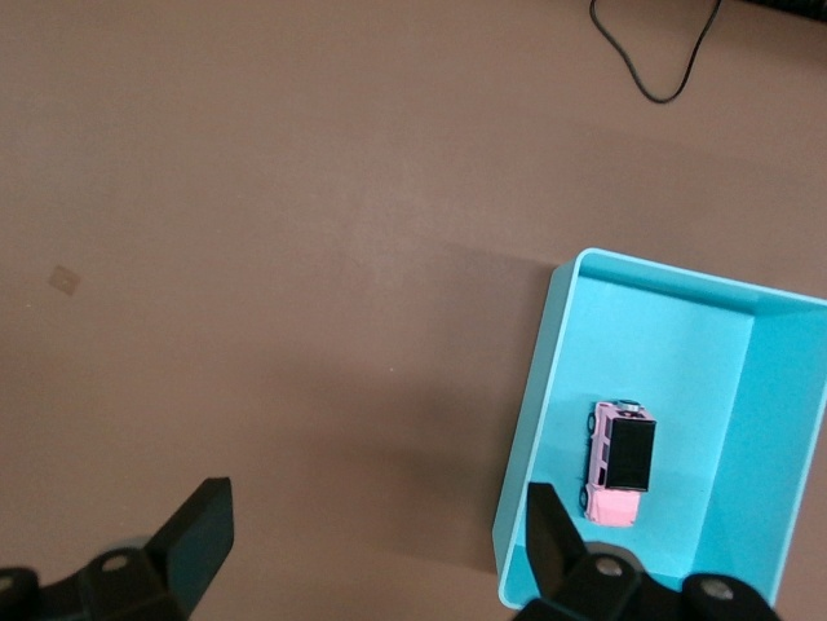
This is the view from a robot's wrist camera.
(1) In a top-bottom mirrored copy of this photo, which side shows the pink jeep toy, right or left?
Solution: right
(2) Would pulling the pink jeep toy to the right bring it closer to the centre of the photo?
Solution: no
